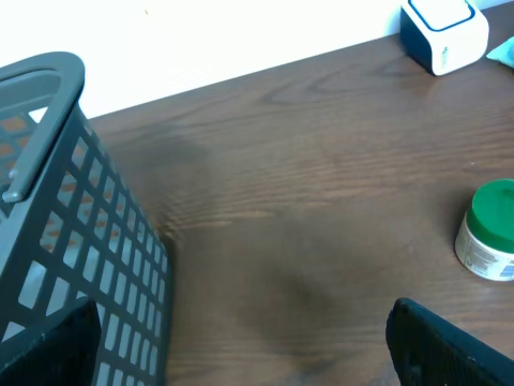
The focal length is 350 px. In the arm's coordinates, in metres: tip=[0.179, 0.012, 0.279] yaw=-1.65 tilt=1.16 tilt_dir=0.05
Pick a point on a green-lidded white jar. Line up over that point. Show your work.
Green-lidded white jar: pixel (512, 223)
Going straight down, the gripper lands: below the picture
Gap right in the picture ≈ 0.185 m
Gap up in the picture ≈ 0.135 m
Picture right, in the arm's axes = (cos(yaw), sin(yaw)) = (cos(-1.65), sin(-1.65)) = (-0.079, -0.997)
Picture up, in the arm's axes = (-sin(yaw), cos(yaw)) = (0.997, -0.079)
Move = gap right × picture right + gap up × picture up = 0.185 × (-0.079, -0.997) + 0.135 × (0.997, -0.079) = (0.120, -0.195) m
Target = tip + move = (0.179, 0.012) + (0.120, -0.195) = (0.299, -0.183) m
Distance to move = √(0.120² + (-0.195)²) = 0.229 m
Lined up already (within 0.02 m)? 0.229 ≥ 0.02, so no
